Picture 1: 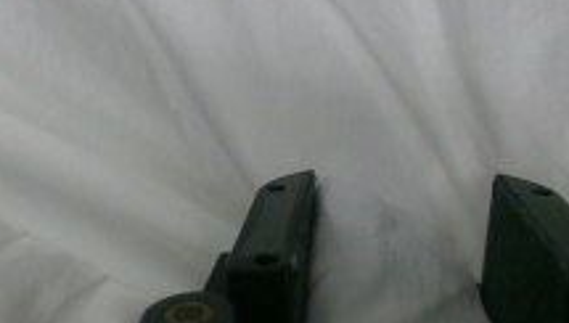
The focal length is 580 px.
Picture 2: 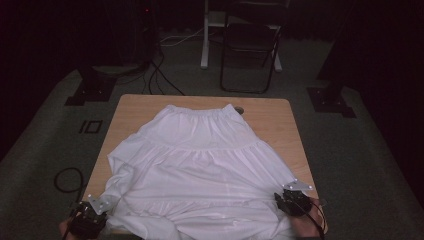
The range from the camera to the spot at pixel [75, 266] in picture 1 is 12.7 cm.
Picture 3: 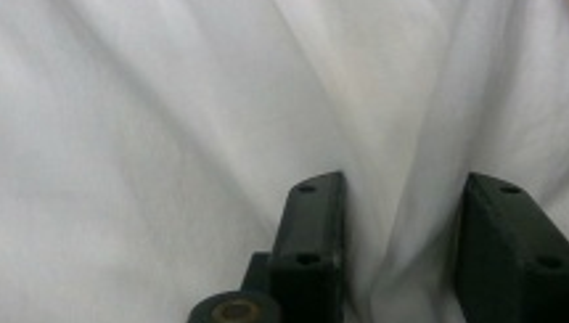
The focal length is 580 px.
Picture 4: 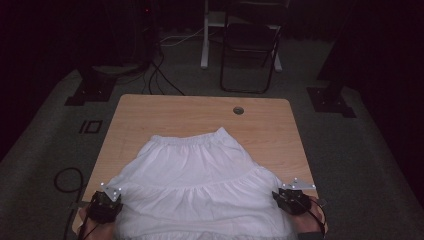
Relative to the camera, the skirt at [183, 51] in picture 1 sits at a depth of 14.0 cm.
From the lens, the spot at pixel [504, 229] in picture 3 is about 7.8 cm away.
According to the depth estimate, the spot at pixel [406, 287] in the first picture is 10.9 cm from the camera.
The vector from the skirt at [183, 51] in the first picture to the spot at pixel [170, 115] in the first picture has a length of 1.6 cm.
